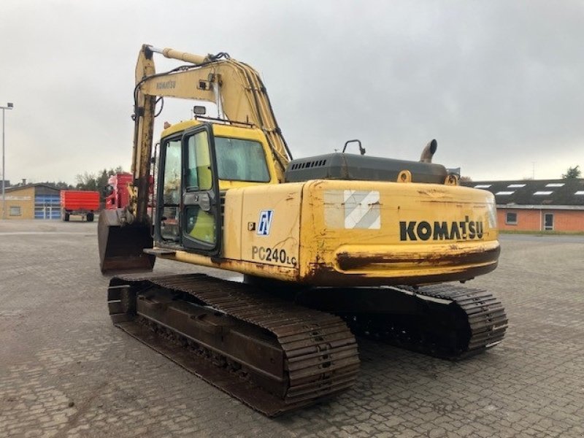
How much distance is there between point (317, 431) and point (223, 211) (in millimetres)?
2094

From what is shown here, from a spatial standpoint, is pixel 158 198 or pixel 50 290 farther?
pixel 50 290

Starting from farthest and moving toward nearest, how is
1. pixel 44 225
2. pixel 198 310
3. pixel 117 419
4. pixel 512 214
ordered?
pixel 512 214 → pixel 44 225 → pixel 198 310 → pixel 117 419

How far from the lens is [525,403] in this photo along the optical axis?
4094 millimetres

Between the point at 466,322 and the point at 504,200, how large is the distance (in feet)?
139

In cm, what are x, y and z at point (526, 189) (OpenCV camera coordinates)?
(2146, -270, 4506)

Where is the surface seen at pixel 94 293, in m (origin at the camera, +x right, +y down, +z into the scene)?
(-3.46, 1.31, 8.64)

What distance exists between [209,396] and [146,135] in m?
6.02

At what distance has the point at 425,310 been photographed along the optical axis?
532 centimetres

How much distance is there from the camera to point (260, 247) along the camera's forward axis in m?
4.00

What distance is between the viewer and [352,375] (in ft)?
12.8

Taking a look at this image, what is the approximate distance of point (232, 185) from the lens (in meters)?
5.10

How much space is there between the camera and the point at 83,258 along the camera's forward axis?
1331 centimetres

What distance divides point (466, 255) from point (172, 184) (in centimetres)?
332

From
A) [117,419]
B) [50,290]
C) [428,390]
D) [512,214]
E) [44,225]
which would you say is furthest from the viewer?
[512,214]

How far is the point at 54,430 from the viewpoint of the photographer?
3490 mm

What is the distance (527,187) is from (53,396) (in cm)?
4802

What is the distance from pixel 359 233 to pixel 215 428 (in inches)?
69.1

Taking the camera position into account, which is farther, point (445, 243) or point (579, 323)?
point (579, 323)

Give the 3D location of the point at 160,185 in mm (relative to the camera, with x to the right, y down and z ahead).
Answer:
(-1572, -405, 5879)

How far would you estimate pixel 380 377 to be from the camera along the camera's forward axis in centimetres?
470

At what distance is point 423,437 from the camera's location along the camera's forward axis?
346 cm

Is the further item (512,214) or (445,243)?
(512,214)
